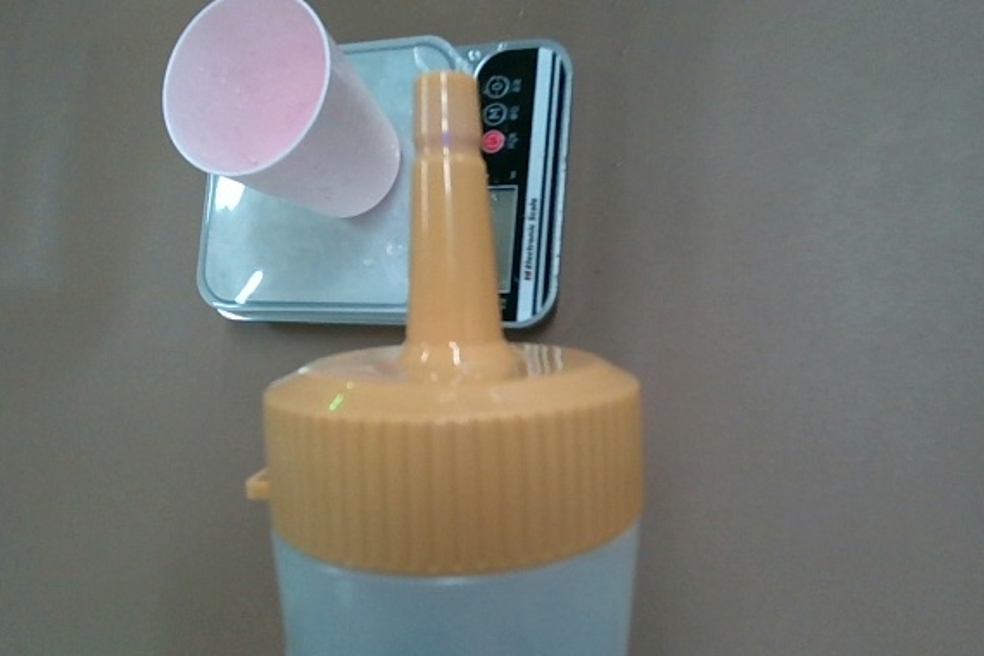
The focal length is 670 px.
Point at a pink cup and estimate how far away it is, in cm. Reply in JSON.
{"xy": [268, 107], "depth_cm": 30.4}
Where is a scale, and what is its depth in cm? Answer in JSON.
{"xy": [277, 259], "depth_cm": 35.4}
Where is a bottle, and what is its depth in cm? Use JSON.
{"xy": [449, 482], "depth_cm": 7.1}
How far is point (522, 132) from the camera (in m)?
0.34
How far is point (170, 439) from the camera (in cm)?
40.8
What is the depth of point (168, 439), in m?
0.41
